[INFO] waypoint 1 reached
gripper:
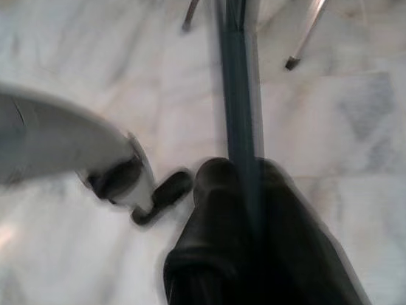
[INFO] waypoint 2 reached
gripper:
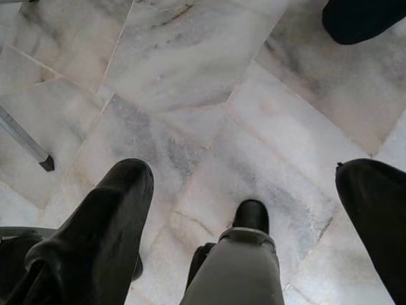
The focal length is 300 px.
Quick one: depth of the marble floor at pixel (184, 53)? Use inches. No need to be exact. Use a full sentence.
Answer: Along the camera's viewing axis, the marble floor at pixel (184, 53) is 27 inches out.
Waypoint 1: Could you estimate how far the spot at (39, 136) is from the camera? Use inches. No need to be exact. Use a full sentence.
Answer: Looking through the camera, the spot at (39, 136) is about 11 inches away.
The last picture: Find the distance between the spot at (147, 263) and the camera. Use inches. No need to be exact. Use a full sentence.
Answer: From where the picture was taken, the spot at (147, 263) is about 26 inches away.
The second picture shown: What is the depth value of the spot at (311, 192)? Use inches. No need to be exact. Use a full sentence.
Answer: The spot at (311, 192) sits 24 inches from the camera.
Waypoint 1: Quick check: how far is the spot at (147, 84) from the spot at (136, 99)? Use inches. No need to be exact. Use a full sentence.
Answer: Going straight from the spot at (147, 84) to the spot at (136, 99) covers 2 inches.
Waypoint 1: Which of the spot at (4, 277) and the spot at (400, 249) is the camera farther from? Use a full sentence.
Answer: Between the spot at (4, 277) and the spot at (400, 249), the object deeper in the scene is the spot at (4, 277).
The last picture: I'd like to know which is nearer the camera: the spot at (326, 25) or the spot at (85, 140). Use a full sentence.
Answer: Checking the spot at (326, 25) against the spot at (85, 140), the one with less depth is the spot at (326, 25).
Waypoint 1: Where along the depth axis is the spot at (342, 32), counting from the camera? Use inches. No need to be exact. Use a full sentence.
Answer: From the look of it, the spot at (342, 32) is 34 inches from the camera.
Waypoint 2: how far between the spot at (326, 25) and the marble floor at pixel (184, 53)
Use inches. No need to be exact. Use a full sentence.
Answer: distance from the spot at (326, 25) to the marble floor at pixel (184, 53) is roughly 12 inches
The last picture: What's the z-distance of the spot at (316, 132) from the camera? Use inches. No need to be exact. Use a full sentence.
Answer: The camera depth at the spot at (316, 132) is 24 inches.
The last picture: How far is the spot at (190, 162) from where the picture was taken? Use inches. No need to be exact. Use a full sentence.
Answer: Measured from the camera, the spot at (190, 162) is 26 inches away.
